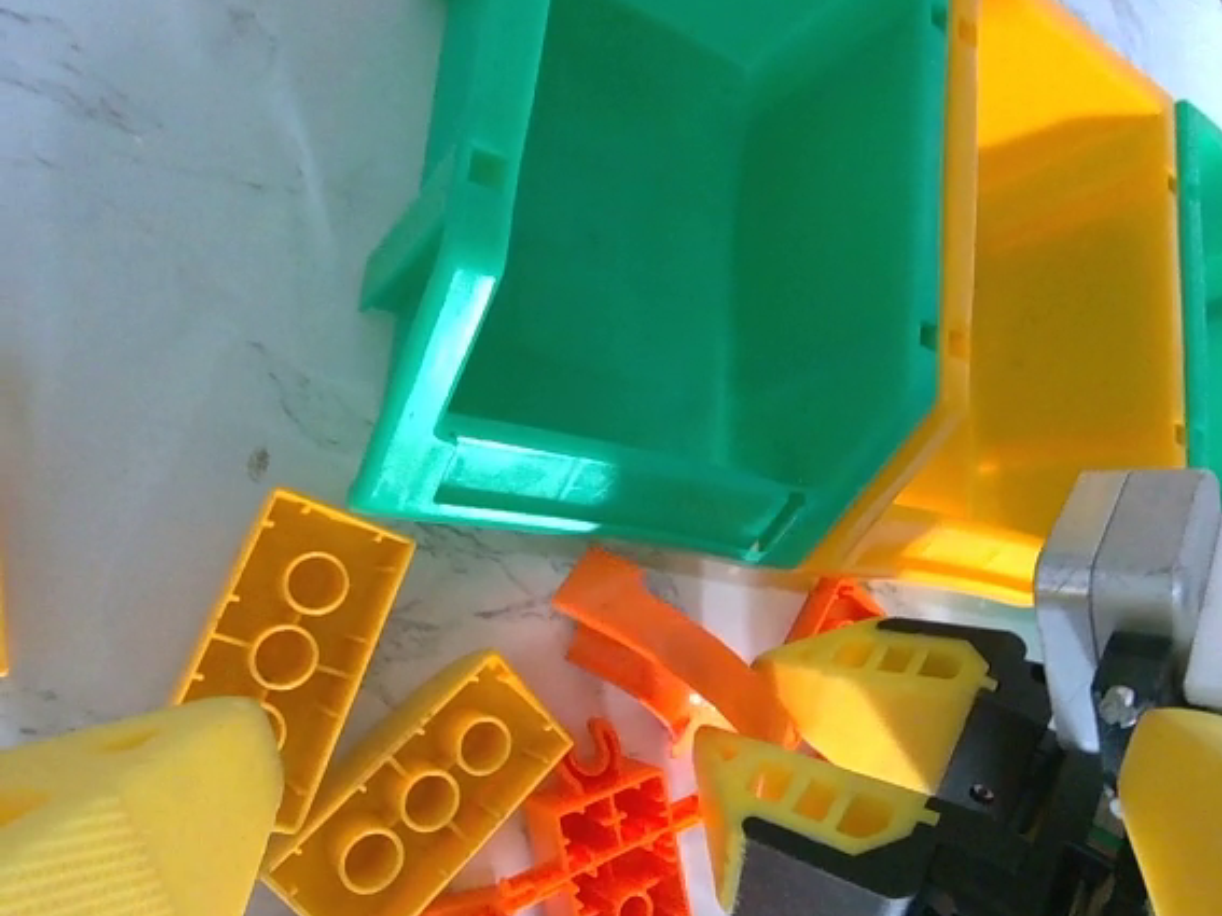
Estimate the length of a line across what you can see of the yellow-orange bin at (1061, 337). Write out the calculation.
Physical span ≈ 18.1 cm
Edge pixels: (974, 594), (1111, 50)
Span in pixels = √((1111 − 974)² + (594 − 50)²) = 561 px
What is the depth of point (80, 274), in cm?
17.5
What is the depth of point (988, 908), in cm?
15.0
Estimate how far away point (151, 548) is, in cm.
17.7
